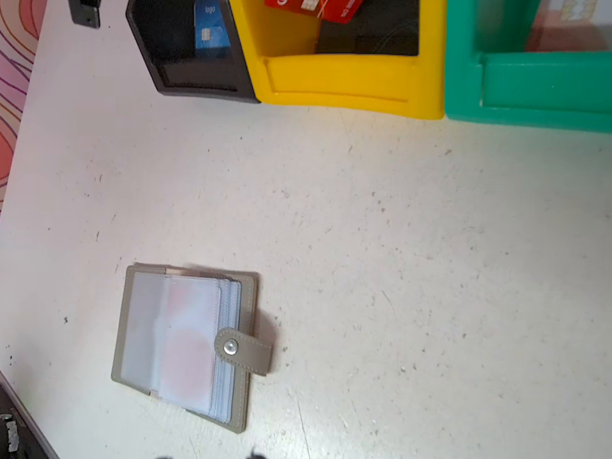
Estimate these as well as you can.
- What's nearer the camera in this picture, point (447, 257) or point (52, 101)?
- point (447, 257)
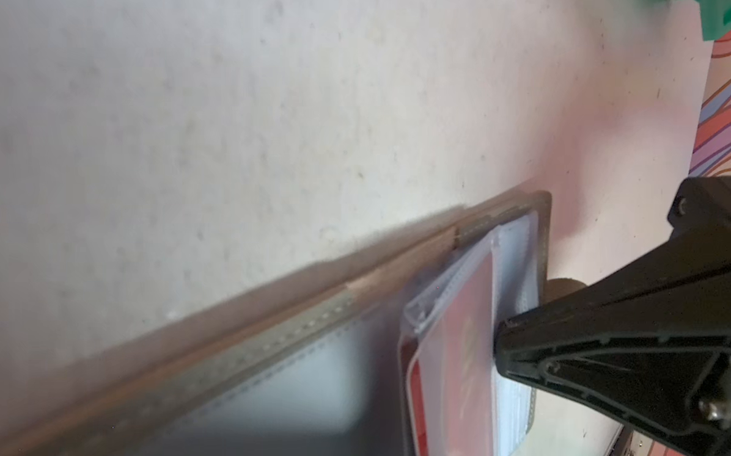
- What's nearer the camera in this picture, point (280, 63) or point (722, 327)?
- point (280, 63)
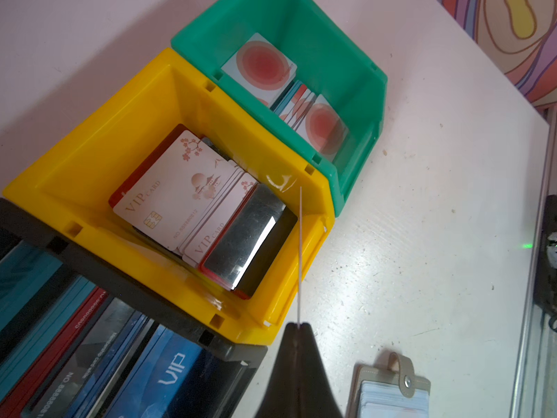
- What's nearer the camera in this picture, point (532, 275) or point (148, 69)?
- point (148, 69)
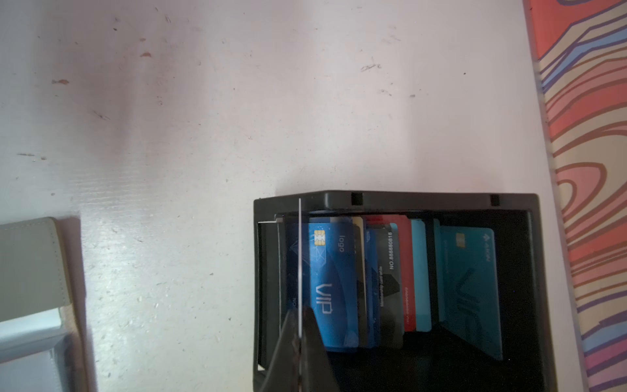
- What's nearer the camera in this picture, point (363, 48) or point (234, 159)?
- point (234, 159)
